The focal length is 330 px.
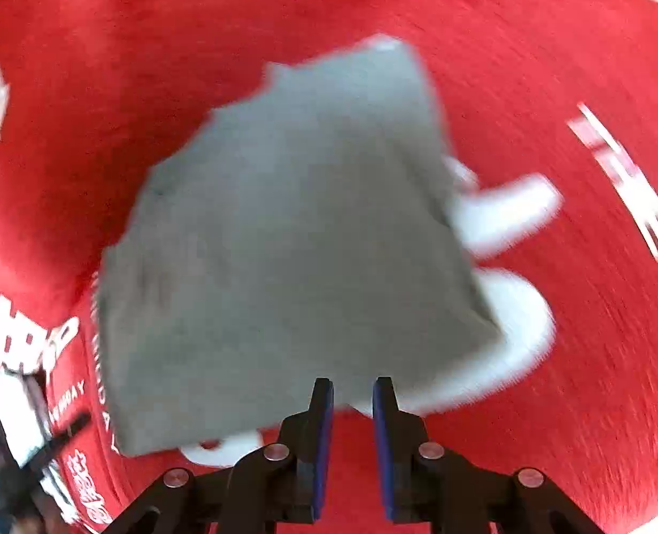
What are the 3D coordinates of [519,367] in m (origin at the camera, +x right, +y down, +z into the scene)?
(0.100, 0.051, 0.146)

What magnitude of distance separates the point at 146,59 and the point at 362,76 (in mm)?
184

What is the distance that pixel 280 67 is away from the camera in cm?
27.5

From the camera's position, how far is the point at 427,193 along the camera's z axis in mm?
191

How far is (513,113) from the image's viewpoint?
17.2cm

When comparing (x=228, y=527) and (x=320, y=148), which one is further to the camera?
(x=320, y=148)

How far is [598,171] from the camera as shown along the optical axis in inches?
5.50

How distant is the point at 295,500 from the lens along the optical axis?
61 mm

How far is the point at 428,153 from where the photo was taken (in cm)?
19.5

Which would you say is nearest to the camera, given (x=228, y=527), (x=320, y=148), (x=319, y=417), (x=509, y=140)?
(x=228, y=527)

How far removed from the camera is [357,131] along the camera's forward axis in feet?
0.751

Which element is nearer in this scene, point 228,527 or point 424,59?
point 228,527

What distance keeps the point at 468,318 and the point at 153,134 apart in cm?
32.5

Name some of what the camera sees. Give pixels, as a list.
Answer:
- grey cloth (290, 241)

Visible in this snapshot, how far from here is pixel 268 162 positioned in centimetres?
27.1

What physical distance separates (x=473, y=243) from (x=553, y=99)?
123 mm

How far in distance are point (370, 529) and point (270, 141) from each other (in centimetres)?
32.3

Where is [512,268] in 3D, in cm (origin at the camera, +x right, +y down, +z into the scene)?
(9.8, -0.1, 15.7)
